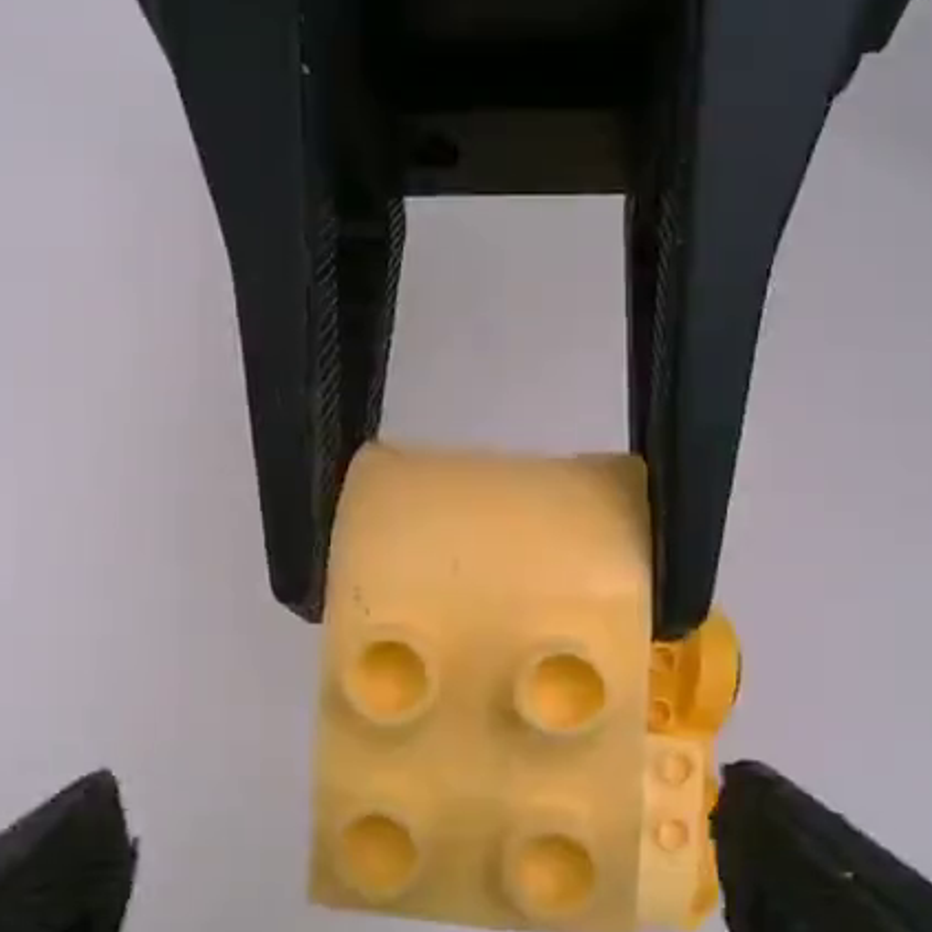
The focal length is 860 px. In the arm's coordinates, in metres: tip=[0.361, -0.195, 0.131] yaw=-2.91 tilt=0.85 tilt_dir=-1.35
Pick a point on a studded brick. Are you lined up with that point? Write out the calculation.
Studded brick: at (474, 767)
Spot straight below the gripper: (424, 814)
Error right in the image ≈ 0.004 m
Error up in the image ≈ 0.003 m
Image right, in the arm's axes = (cos(yaw), sin(yaw)) = (cos(-2.91), sin(-2.91)) = (-0.973, -0.230)
Image up, in the arm's axes = (-sin(yaw), cos(yaw)) = (0.230, -0.973)
Move = error right · image right + error up · image up = 0.004 · (-0.973, -0.230) + 0.003 · (0.230, -0.973) = (-0.003, -0.004) m
Target = tip + move = (0.361, -0.195) + (-0.003, -0.004) = (0.358, -0.199) m
Length of the move = √((-0.003)² + (-0.004)²) = 0.005 m
Lined up (within 0.02 m)? 0.005 < 0.02, so yes
